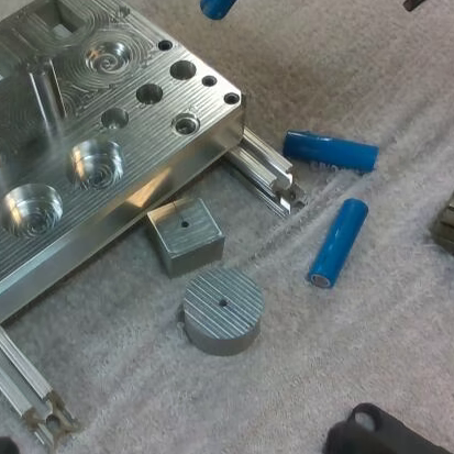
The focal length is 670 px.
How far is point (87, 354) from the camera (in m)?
0.434
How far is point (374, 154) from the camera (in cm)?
47.1
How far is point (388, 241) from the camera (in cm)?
45.8
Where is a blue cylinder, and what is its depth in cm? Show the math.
Location: (351, 217)
Opposite edges: (317, 286), (359, 200)
Apparent size = √((359 - 317)² + (286 - 200)²) = 96 px
Real size ≈ 6.8 cm
Distance from the camera = focal length × real size / apparent size = 670 × 6.8 / 96 = 47.5 cm
